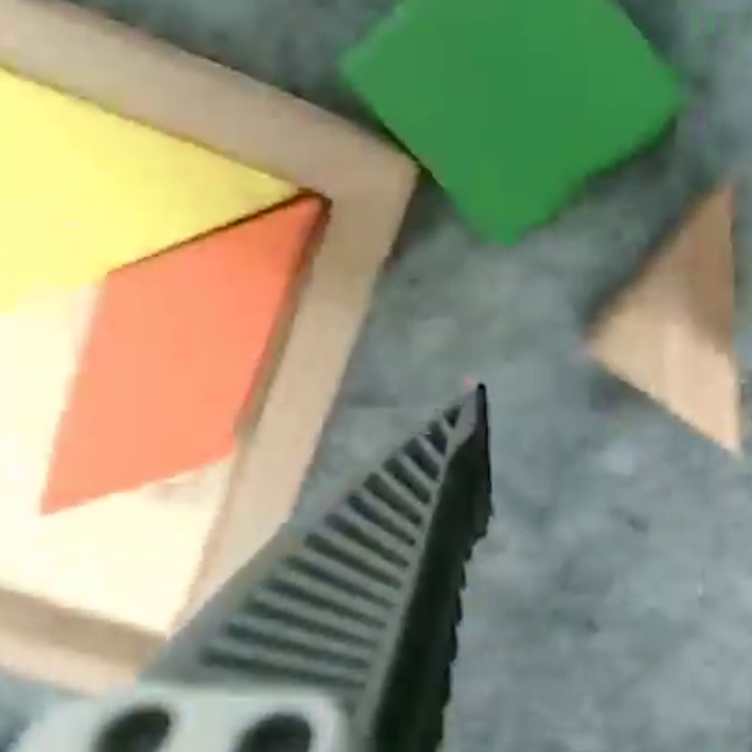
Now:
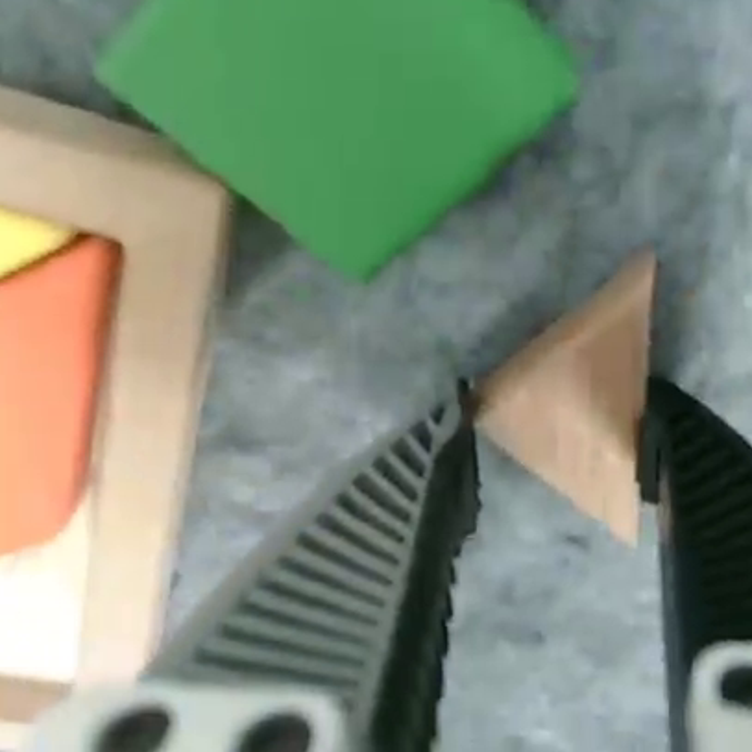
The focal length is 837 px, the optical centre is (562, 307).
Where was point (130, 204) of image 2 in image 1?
[345, 170]
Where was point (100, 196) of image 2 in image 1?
[325, 163]
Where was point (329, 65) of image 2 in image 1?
[511, 73]
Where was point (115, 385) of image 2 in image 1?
[297, 322]
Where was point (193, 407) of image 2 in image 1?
[348, 352]
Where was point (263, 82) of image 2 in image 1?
[461, 83]
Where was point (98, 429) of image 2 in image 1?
[270, 364]
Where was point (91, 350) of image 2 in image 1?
[285, 290]
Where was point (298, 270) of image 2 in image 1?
[446, 246]
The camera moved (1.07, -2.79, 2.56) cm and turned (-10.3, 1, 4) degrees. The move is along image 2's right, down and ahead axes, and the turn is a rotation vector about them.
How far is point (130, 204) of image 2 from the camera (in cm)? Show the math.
In image 1: (345, 170)
Lens distortion: small
Without the rotation = (345, 170) rotated by (10.3, -1, -4) degrees = (304, 25)
Shift in y = 25 - 204 = -179 px
Pixels from centre = 25 - 307 = -282 px
Depth = (focal length · move down - pixels from centre · move ahead) / shift = (837 · (-2.79) - (-282) · 2.56) / (-179) = (-2335.23 - (-721.92)) / (-179) = -1613.31 / (-179) = 9.0 cm
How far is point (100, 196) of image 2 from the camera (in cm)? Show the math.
In image 1: (325, 163)
Lens distortion: small
Without the rotation = (325, 163) rotated by (10.3, -1, -4) degrees = (282, 19)
Shift in x = 282 - 100 = 182 px
Pixels from centre = 282 - 562 = -280 px
Depth = (focal length · move right - pixels from centre · move ahead) / shift = (837 · 1.07 - (-280) · 2.56) / 182 = (895.59 - (-716.8)) / 182 = 1612.39 / 182 = 8.9 cm
